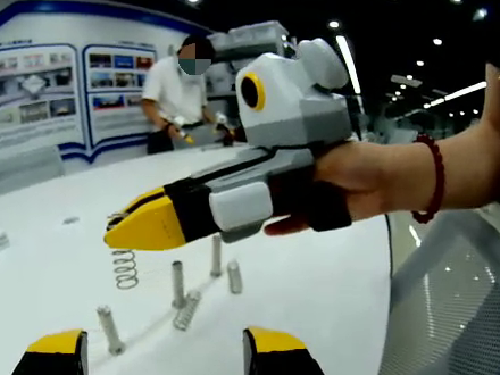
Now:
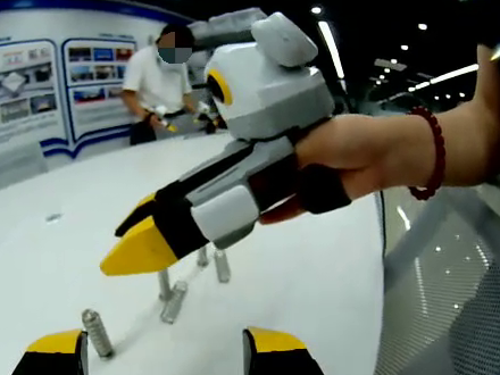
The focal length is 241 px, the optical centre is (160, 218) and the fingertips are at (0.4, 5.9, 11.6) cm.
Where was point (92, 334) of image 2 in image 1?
[102, 330]
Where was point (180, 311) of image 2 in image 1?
[192, 318]
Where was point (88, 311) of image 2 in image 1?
[102, 305]
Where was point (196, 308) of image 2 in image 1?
[207, 316]
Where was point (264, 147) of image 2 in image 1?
[287, 153]
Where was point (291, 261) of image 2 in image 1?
[301, 274]
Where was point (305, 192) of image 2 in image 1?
[312, 208]
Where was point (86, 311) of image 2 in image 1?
[101, 305]
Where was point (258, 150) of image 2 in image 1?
[281, 155]
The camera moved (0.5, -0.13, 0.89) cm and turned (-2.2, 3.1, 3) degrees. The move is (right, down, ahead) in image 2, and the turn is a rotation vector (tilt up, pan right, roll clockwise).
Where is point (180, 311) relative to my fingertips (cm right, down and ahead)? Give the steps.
Same point in image 1: (192, 318)
Lens distortion: small
With the camera's turn undone = (192, 318) rotated by (2.2, -3.1, -3) degrees = (183, 305)
Parallax in y = 305 - 311 = -6 px, too small to triangulate
Estimated depth ~ 24.0 cm
Right of the camera ~ 2.0 cm
Down from the camera ~ 9.8 cm
Offset = (right, down, depth) - fingertips = (2.0, 9.8, 24.0) - (0.4, 5.9, 11.6) = (1.6, 3.9, 12.4) cm
Between the fingers? no
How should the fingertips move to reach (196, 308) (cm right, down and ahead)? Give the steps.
Same point in image 1: (207, 316)
Lens distortion: small
With the camera's turn undone = (207, 316) rotated by (2.2, -3.1, -3) degrees = (198, 302)
Parallax in y = 302 - 308 = -6 px, too small to triangulate
Estimated depth ~ 24.0 cm
Right of the camera ~ 3.7 cm
Down from the camera ~ 9.5 cm
Offset = (right, down, depth) - fingertips = (3.7, 9.5, 24.0) - (0.4, 5.9, 11.6) = (3.3, 3.6, 12.4) cm
Between the fingers? no
